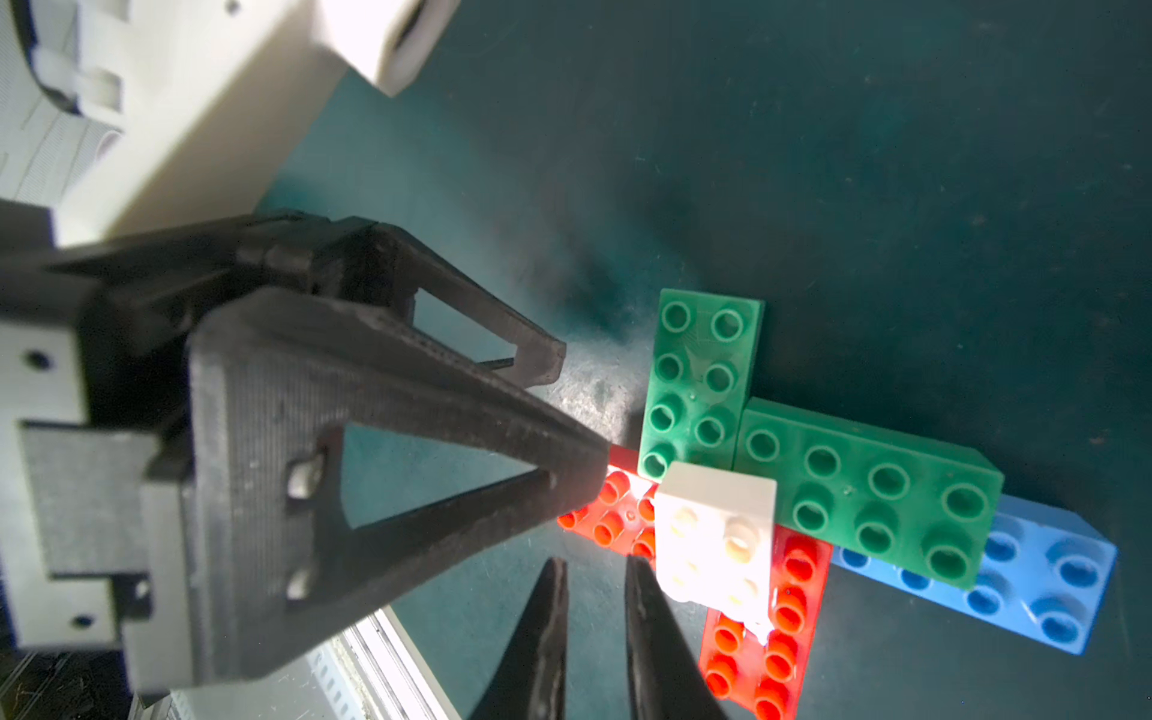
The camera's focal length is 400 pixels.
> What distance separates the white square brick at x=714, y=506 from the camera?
11.7 centimetres
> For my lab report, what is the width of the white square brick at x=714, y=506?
3.3 centimetres
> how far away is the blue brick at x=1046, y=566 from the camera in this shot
11.0 centimetres
